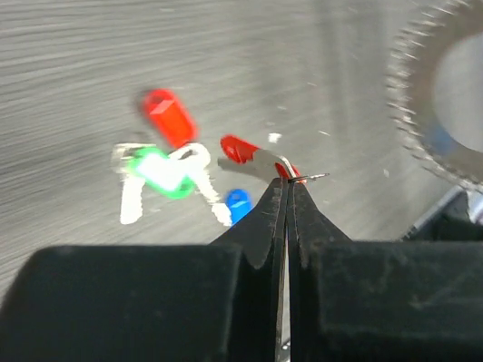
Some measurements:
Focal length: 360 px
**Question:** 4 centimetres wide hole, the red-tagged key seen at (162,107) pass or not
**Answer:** Yes.

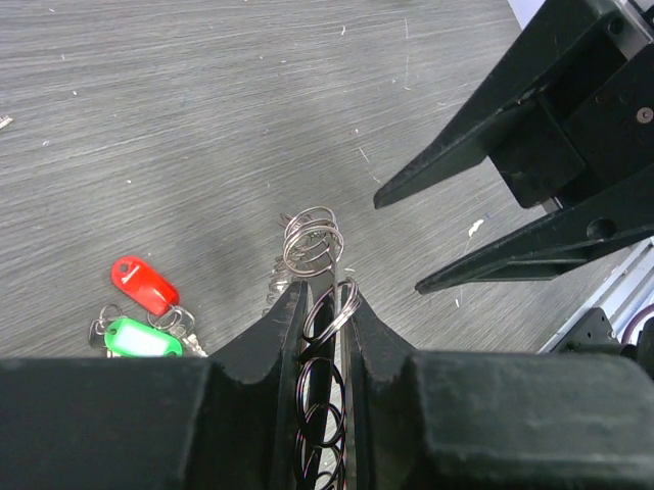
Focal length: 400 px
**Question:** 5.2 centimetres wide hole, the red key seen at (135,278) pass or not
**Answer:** Yes.

